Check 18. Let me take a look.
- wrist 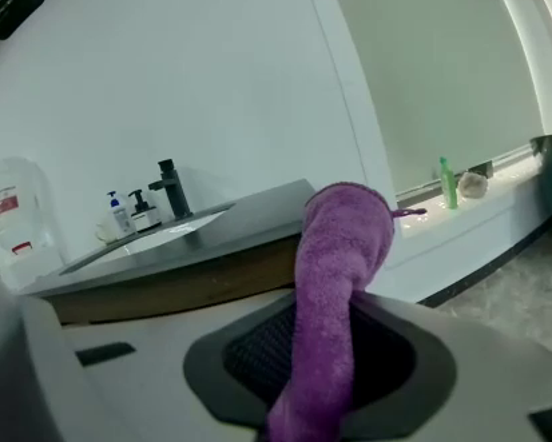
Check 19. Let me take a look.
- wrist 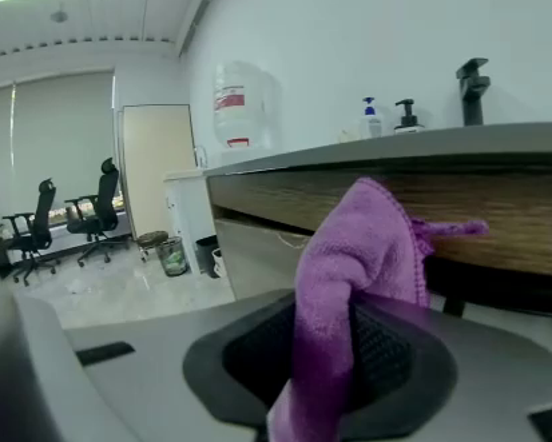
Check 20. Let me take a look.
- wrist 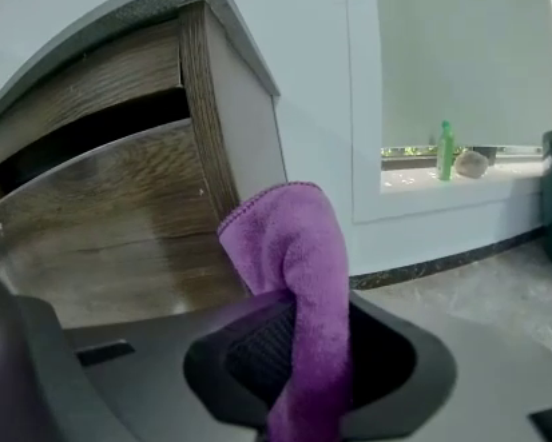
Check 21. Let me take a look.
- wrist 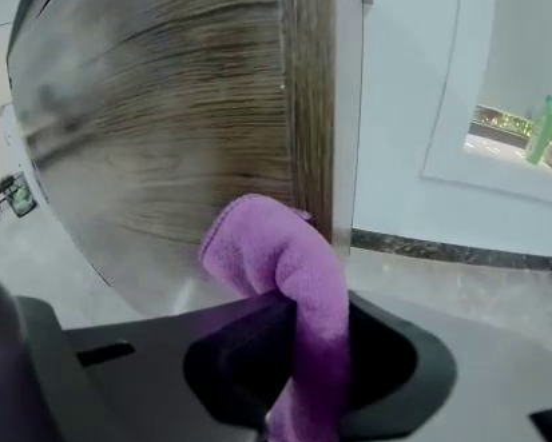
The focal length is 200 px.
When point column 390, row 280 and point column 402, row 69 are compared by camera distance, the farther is point column 390, row 280.
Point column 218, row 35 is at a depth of 0.062 meters.
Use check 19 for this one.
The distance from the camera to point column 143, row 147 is 2.488 meters.
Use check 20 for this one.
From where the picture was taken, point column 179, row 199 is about 0.139 meters away.
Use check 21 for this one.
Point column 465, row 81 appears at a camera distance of 0.270 meters.
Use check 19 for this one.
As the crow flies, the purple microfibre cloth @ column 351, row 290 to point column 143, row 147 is 3.183 meters.
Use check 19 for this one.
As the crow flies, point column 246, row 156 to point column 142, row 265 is 1.834 meters.
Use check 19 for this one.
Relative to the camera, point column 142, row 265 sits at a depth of 2.025 meters.
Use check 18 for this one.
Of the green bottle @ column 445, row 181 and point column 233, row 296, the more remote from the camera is the green bottle @ column 445, row 181.
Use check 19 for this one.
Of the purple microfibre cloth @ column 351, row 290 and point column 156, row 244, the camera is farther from point column 156, row 244.
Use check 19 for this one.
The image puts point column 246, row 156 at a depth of 0.946 meters.
